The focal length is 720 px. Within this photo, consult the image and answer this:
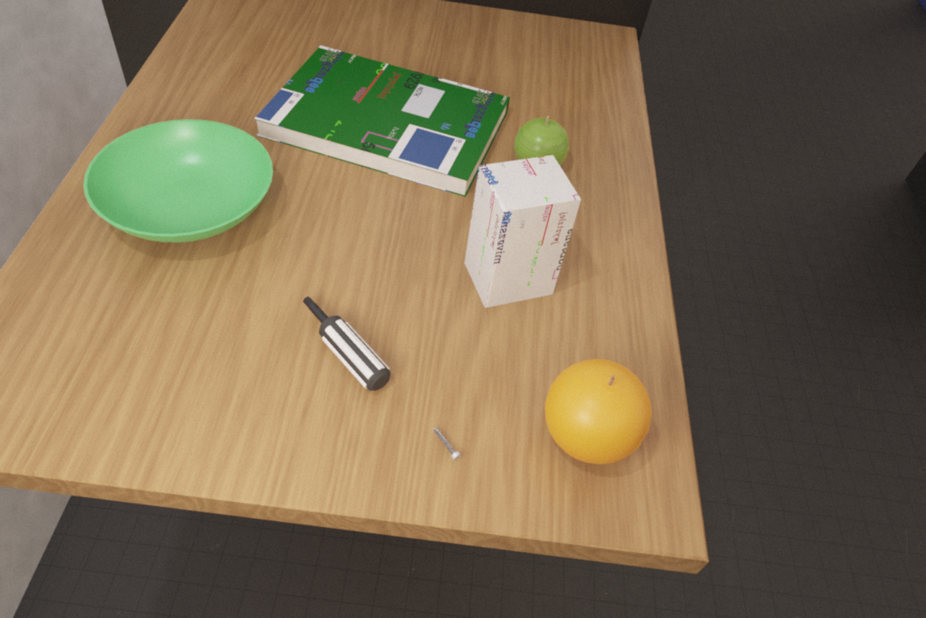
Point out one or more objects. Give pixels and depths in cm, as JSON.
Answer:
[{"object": "book", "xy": [385, 119], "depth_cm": 80.9}, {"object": "bowl", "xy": [179, 180], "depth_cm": 73.9}]

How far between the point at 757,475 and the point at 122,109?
1242 millimetres

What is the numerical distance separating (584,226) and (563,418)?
0.28m

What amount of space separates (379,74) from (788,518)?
1082mm

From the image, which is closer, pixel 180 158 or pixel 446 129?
pixel 180 158

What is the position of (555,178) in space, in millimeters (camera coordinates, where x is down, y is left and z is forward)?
(-112, -80, 614)

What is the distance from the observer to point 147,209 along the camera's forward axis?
0.71m

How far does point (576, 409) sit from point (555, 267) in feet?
0.56

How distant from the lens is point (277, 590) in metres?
1.16

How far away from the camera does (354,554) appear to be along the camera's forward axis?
120.8 centimetres

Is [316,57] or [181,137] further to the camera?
[316,57]

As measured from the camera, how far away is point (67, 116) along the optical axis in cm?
106.2

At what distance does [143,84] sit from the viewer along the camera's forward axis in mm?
844

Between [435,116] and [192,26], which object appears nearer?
[435,116]

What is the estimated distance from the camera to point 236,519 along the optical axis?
1226 millimetres

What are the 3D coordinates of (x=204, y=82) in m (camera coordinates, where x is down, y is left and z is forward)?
(-0.271, 0.310, 0.858)

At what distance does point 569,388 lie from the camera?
54.5 cm

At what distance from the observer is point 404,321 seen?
655mm
